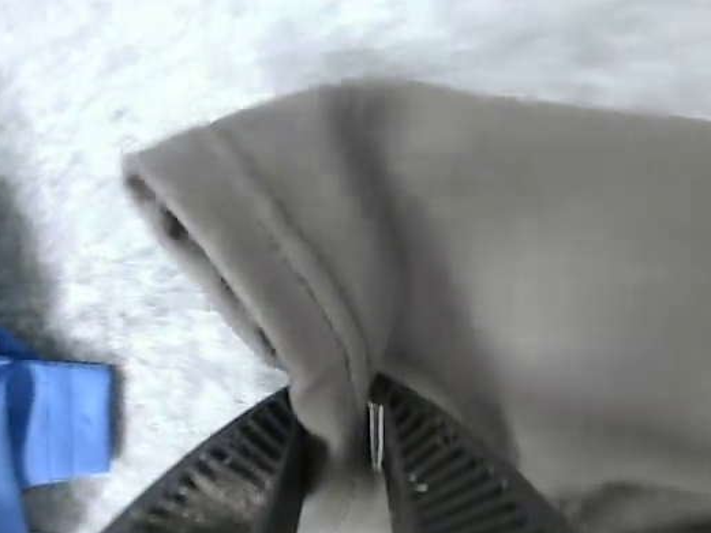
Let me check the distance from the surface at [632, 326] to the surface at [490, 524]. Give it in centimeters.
8.0 centimeters

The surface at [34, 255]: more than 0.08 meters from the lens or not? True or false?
true

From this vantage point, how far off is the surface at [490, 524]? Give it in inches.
3.2 inches

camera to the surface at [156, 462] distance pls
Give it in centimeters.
20.7 centimeters

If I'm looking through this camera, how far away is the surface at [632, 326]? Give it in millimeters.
144 millimeters

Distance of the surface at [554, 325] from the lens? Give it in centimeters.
14.6 centimeters

